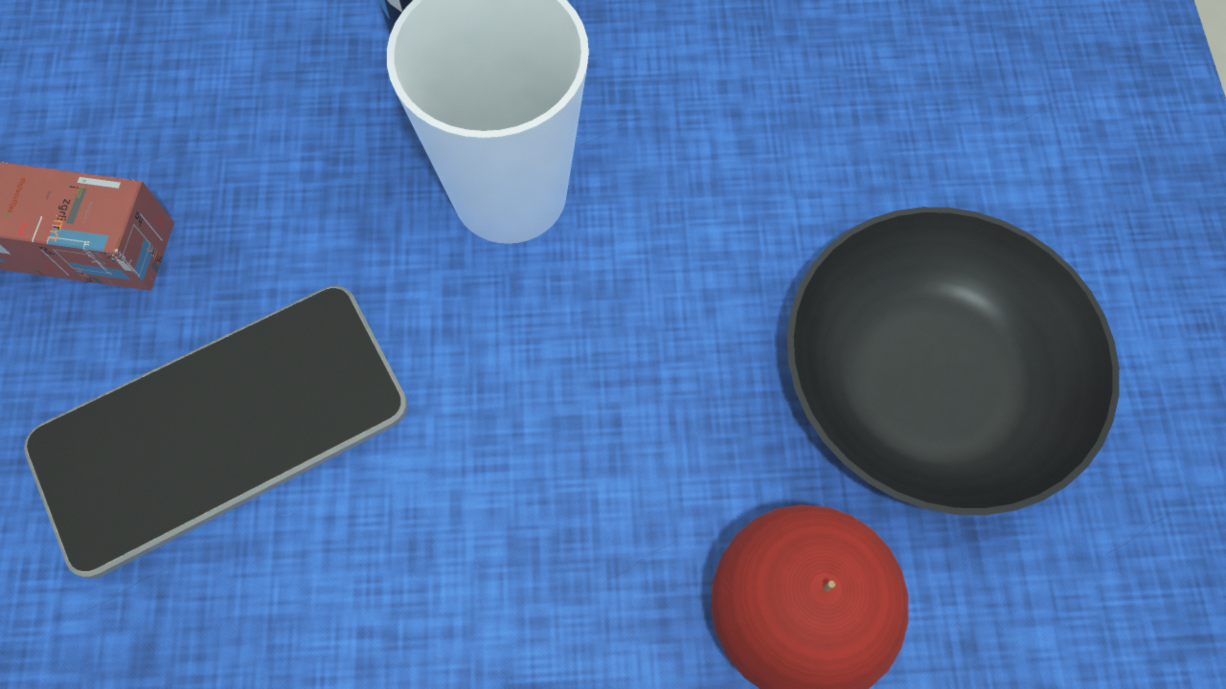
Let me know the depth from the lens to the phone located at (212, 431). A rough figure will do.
approx. 0.48 m

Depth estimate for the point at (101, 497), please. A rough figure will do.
approx. 0.47 m

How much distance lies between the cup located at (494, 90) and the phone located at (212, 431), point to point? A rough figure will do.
approx. 0.21 m

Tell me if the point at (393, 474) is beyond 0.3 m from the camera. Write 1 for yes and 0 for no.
1

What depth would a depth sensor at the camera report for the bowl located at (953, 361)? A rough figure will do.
approx. 0.50 m

